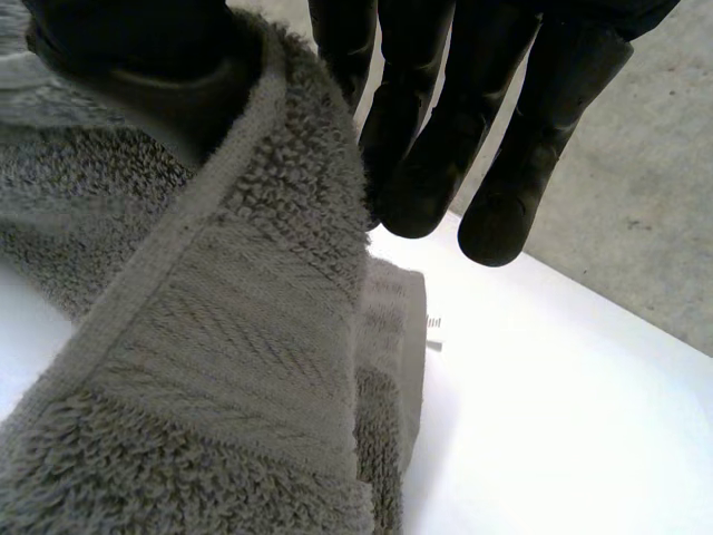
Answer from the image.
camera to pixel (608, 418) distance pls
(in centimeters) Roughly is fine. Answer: Approximately 37 centimeters.
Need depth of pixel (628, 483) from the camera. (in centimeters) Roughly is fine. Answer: Approximately 33 centimeters.
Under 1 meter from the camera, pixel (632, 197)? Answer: Yes.
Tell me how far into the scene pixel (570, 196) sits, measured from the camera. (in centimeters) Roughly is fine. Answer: Approximately 61 centimeters.
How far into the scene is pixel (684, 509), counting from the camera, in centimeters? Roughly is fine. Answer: Approximately 33 centimeters.
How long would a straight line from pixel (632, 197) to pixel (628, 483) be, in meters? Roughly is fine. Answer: Approximately 0.40 meters.
